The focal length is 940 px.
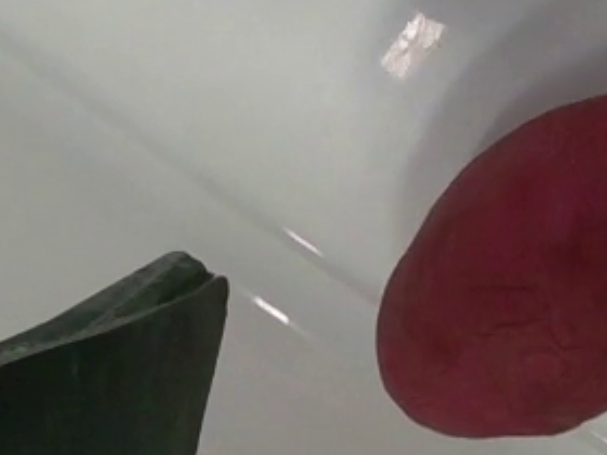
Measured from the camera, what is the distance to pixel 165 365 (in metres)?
0.130

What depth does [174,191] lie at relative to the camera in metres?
0.232

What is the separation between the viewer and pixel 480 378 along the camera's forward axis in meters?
0.172

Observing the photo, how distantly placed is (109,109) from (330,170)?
0.056 metres

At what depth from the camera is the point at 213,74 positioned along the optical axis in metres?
0.208

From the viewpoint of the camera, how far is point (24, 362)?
0.103m

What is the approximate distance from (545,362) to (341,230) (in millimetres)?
66

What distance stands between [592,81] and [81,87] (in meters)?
0.119

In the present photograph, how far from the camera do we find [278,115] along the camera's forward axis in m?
0.207

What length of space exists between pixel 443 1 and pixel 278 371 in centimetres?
10.6

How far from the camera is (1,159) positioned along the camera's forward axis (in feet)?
0.800

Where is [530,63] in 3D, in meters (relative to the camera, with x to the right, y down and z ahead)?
(0.044, -0.031, 0.174)

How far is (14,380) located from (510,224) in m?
0.088

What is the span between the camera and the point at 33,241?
9.30 inches

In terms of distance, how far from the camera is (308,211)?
0.218m

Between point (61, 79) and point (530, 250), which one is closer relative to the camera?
point (530, 250)

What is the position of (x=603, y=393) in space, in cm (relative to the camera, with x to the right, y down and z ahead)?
(5.6, 3.1, 16.8)

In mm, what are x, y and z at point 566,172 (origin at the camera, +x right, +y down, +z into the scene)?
(44, -9, 153)

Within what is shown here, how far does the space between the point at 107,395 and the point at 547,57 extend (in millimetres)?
105
